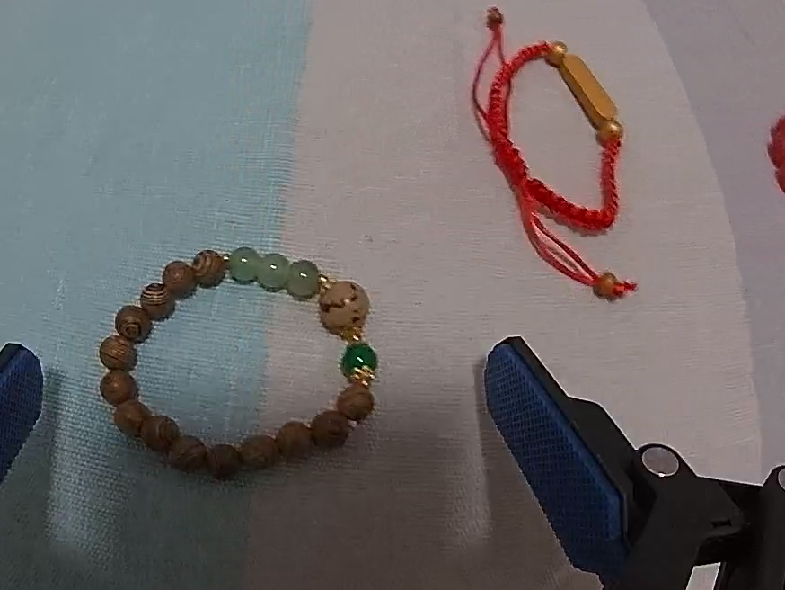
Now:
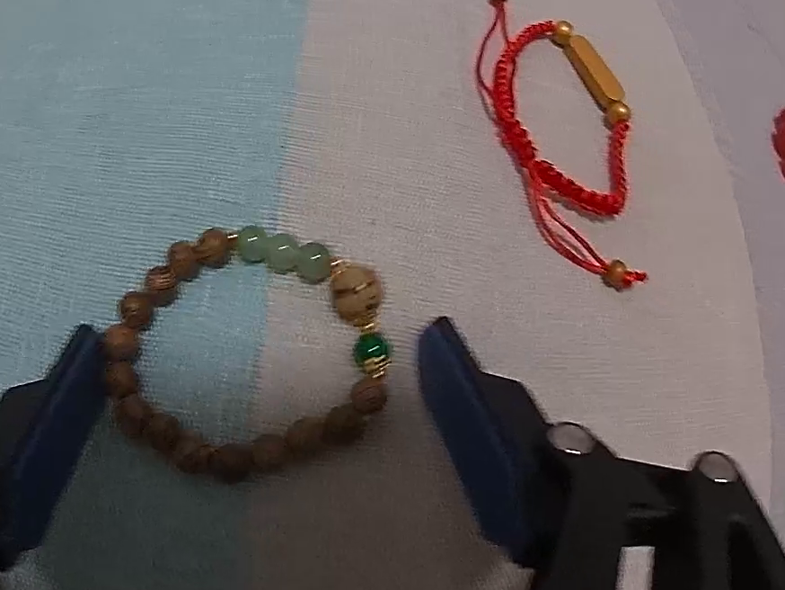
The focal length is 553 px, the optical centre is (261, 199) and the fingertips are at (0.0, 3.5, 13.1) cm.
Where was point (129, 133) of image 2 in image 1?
[134, 161]
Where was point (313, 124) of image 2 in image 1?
[310, 148]
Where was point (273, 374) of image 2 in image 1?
[264, 381]
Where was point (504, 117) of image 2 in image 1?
[497, 137]
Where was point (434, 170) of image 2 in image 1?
[427, 189]
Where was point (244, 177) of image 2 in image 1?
[244, 199]
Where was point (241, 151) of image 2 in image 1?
[240, 175]
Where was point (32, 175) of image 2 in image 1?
[42, 202]
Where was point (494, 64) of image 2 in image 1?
[489, 86]
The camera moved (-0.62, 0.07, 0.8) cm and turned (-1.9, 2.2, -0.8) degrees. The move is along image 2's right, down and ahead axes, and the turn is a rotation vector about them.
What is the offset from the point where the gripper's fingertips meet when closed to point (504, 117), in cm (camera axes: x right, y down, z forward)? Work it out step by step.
Match in image 1: (497, 137)
Lens distortion: too large to triangulate
Estimated depth ≈ 13.9 cm
Right of the camera ≈ 6.6 cm
Down from the camera ≈ -2.2 cm
From the fingertips = (right, down, depth) − fingertips = (6.6, -2.2, 13.9) − (0.0, 3.5, 13.1) = (6.6, -5.7, 0.8) cm
Between the fingers? no
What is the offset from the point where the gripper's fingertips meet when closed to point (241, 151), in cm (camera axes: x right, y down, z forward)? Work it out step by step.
Match in image 1: (240, 175)
Lens distortion: small
With the camera's turn undone = (240, 175) rotated by (1.9, -2.2, 0.8) degrees = (219, 156)
Disparity in x = 219 − 241 = -22 px
Pixels from centre = 219 − 261 = -42 px
Depth = (focal length × move right − pixels from centre × move ahead) / disparity = (553 × (-0.62) − (-42) × 0.8) / (-22) = (-342.86 − (-33.6)) / (-22) = -309.26 / (-22) = 14.1 cm
Right of the camera = (x − centre x) × depth / focal length = (241 − 261) × 14.1 / 553 = -0.5 cm
Down from the camera = (y − centre y) × depth / focal length = (151 − 199) × 14.1 / 553 = -1.2 cm
From the fingertips = (right, down, depth) − fingertips = (-0.5, -1.2, 14.1) − (0.0, 3.5, 13.1) = (-0.5, -4.7, 1.0) cm
Between the fingers? no
